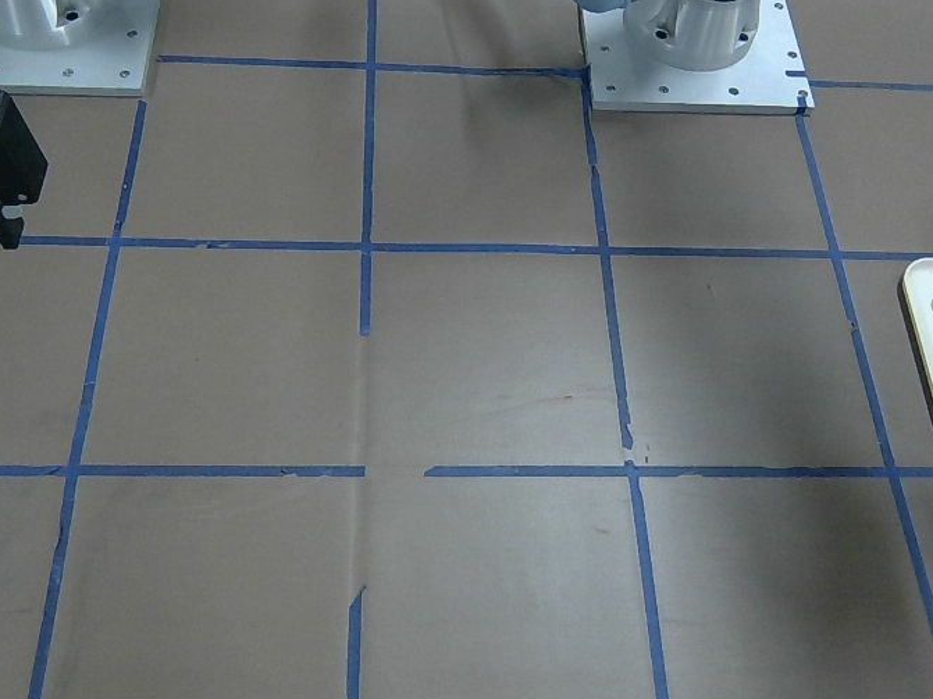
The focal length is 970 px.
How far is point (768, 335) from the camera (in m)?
0.947
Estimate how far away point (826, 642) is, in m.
0.797
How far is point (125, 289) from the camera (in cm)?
93.8
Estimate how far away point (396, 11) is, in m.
1.143
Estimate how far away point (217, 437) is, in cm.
86.5
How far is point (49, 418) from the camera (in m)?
0.863
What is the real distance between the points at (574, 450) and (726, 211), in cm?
32.8
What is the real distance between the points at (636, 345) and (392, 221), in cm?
27.3
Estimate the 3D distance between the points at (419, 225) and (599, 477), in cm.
31.4
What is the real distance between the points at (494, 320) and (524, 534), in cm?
21.3
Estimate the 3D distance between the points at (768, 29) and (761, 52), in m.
0.038
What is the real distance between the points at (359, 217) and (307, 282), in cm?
9.2
